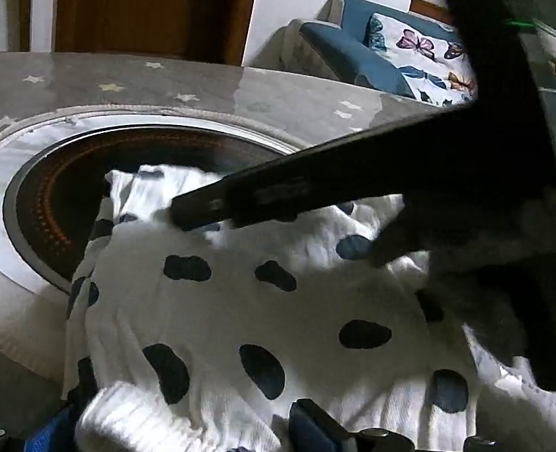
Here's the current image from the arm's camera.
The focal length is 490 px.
Q: Which one is closer to the lens, point [145, 3] or point [291, 143], in this image?
A: Point [291, 143].
Q: Range to point [291, 431]?
A: 0.13 m.
Q: I need to know: is point [210, 41] over 1.5 m from the camera?
A: Yes.
Q: Taking point [381, 400] as the closer one, how much farther is point [285, 60]?
A: 1.94 m.
